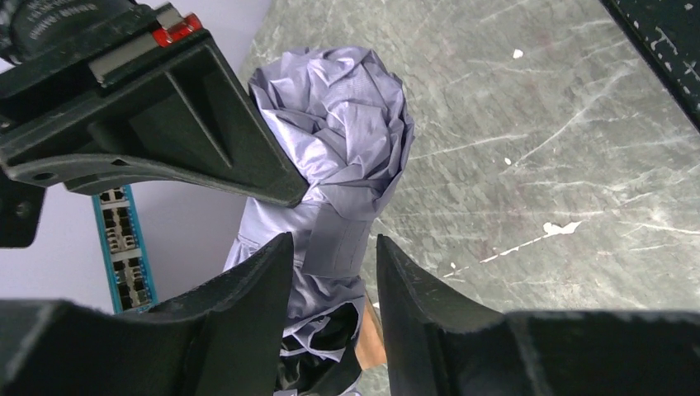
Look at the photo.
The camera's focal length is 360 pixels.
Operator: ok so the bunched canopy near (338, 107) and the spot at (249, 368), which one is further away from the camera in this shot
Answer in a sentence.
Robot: Comparing the bunched canopy near (338, 107) with the spot at (249, 368), the object at greater depth is the bunched canopy near (338, 107).
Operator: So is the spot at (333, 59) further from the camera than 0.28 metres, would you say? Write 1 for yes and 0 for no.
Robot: 0
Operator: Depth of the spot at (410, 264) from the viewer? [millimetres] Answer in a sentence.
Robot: Looking through the camera, the spot at (410, 264) is about 108 millimetres away.
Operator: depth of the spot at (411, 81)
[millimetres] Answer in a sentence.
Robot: Measured from the camera, the spot at (411, 81) is 456 millimetres away.
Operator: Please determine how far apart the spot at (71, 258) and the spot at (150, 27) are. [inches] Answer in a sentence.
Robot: The distance of the spot at (71, 258) from the spot at (150, 27) is about 25.6 inches.
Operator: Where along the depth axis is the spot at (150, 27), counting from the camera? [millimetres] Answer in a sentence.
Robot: The spot at (150, 27) appears at a camera distance of 147 millimetres.
